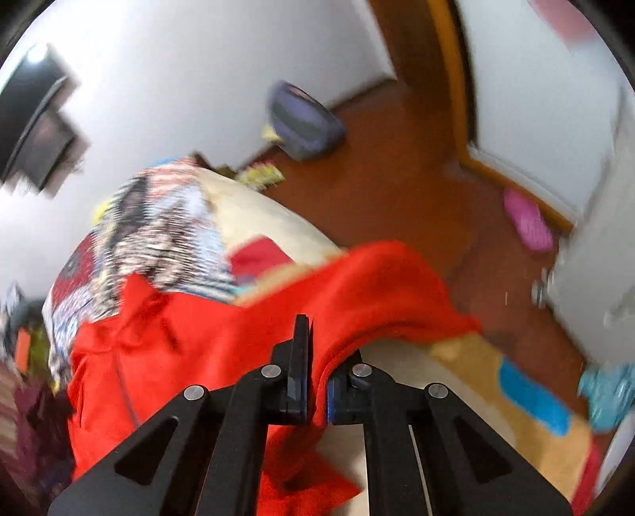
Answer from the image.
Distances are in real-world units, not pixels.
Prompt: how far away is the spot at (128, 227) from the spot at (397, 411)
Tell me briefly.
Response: Estimated: 0.608 metres.

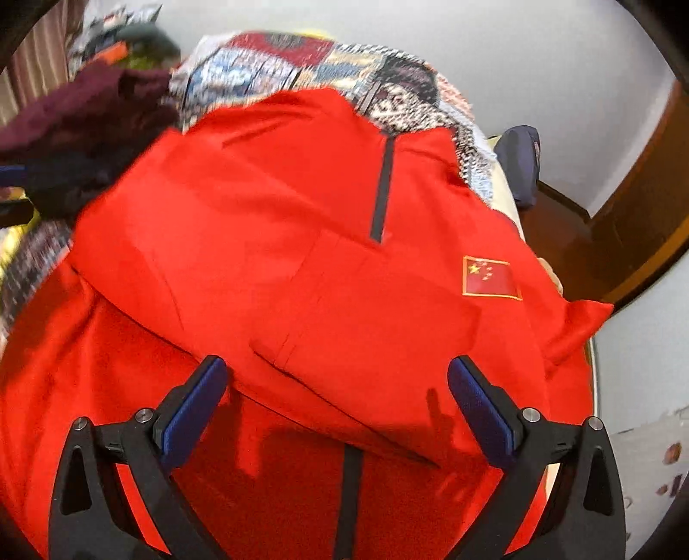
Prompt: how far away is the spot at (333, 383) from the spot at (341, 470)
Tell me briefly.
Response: Estimated: 0.052 metres.

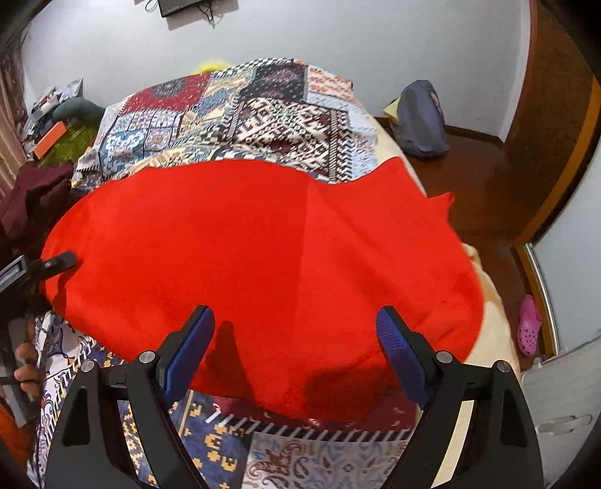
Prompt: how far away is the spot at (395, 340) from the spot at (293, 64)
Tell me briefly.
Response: Estimated: 0.699 metres.

